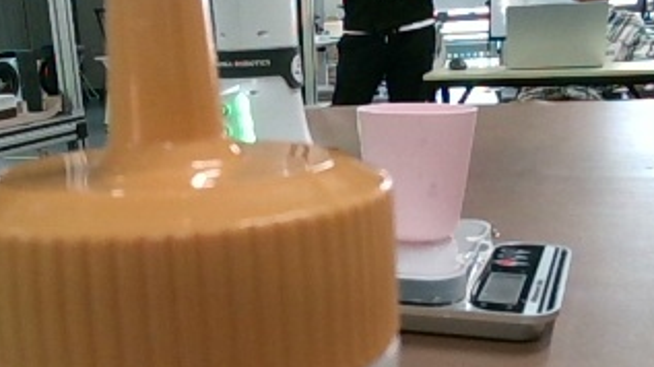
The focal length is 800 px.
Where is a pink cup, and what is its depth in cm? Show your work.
Position in the image: (419, 143)
Edges: (416, 104), (416, 242)
Size in pixels = 242 - 104 = 138 px
True size: about 8.8 cm
Distance = focal length * true size / size in pixels = 800 * 8.8 / 138 = 51.0 cm
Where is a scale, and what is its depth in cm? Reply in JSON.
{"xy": [469, 285], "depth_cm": 47.4}
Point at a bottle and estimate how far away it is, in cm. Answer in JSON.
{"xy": [176, 316], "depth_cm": 8.3}
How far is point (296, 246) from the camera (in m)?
0.09
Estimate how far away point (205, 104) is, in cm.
9.6
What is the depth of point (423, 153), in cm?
48.8
